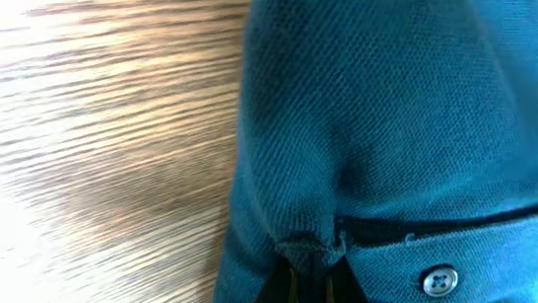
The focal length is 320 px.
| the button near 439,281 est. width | 1.2 centimetres. |
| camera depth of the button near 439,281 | 10.0 centimetres. |
